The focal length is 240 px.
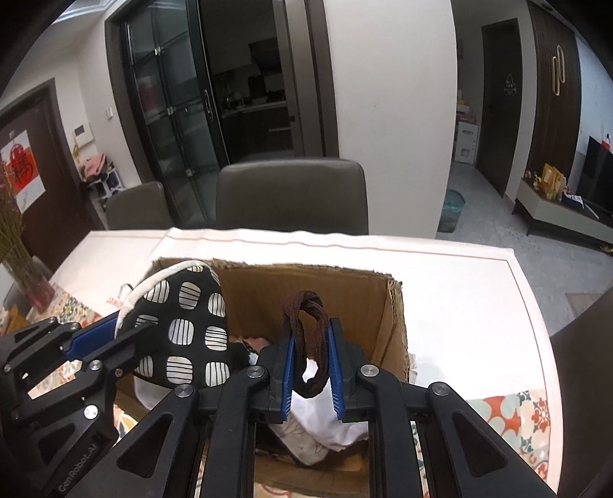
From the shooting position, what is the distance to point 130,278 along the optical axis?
0.43m

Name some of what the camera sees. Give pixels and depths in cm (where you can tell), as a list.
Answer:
- white cloth (452, 291): 32.1 cm
- open cardboard box (395, 318): 14.8 cm
- brown braided hair band (307, 337)

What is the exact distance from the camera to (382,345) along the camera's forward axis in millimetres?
185

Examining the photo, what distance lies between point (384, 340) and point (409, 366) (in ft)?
0.23

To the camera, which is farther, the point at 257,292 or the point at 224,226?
the point at 224,226

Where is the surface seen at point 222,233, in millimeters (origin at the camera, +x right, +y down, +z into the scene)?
(-196, -69, 501)

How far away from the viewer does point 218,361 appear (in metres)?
0.13

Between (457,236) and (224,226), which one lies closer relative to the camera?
(224,226)

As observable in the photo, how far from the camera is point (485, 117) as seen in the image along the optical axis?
1.92m

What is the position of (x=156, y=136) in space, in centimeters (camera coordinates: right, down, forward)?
(-115.9, -96.1, 130.9)

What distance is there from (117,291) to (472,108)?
388.0 centimetres

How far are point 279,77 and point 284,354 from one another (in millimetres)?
3698

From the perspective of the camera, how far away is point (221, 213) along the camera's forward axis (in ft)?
1.83

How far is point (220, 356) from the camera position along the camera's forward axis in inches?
5.16

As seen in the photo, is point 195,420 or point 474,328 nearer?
point 195,420

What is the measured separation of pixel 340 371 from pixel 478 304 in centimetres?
33.0

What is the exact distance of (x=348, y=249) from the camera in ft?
1.37

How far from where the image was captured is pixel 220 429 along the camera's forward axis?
0.168 feet
